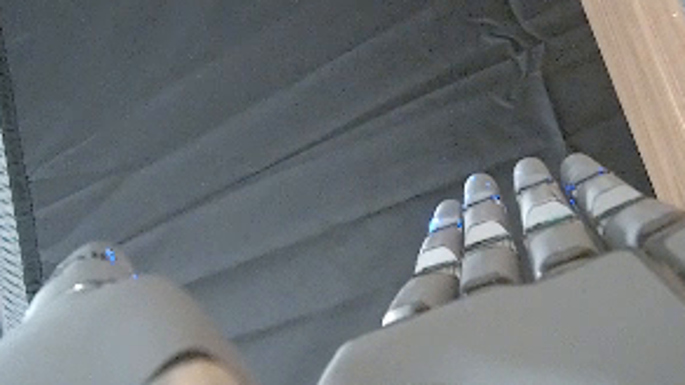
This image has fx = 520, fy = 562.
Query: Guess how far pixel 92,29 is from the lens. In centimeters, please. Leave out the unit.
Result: 81.7
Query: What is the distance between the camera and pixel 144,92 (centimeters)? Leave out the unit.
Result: 77.4
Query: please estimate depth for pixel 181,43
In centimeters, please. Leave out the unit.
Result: 75.6
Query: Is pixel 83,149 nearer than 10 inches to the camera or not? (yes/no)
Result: no
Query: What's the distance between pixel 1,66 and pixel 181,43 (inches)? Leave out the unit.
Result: 13.1
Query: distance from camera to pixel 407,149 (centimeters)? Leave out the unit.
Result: 62.6
